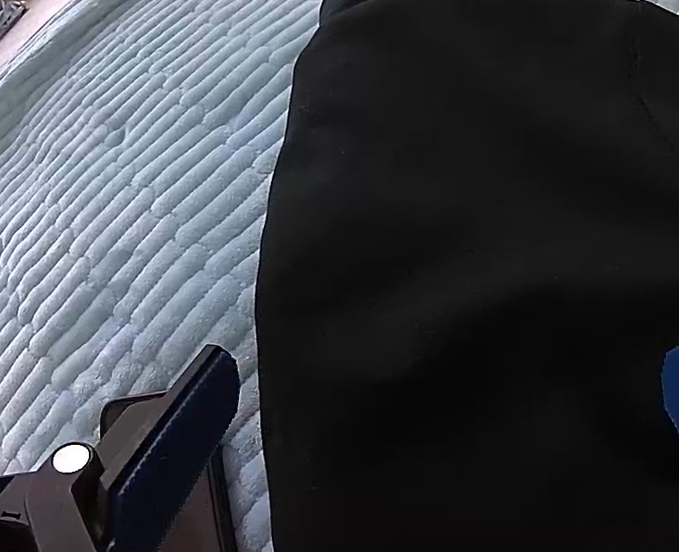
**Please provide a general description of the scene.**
A large piece of black fabric, which appears to be a garment, lies on a pale blue quilted cover with a ribbed texture. Part of a dark gripper with a blue pad is visible at the lower left, and a bit of blue also appears at the right edge.

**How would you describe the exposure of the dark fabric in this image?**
The dark fabric appears nearly uniformly black, with little visible detail in its folds.

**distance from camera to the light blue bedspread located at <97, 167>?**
378 millimetres

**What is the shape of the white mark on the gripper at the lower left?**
A small oval.

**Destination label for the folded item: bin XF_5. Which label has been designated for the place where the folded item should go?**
The folded item should go to the bin labelled XF_5.

